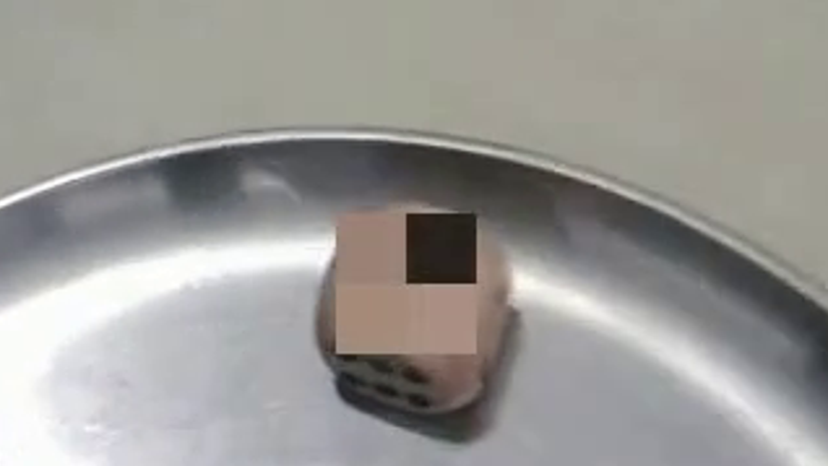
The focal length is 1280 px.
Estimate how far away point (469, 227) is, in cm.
23.2
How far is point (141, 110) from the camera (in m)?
0.287
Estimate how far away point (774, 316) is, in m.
0.232
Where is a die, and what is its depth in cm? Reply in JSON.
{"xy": [415, 300], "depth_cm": 22.4}
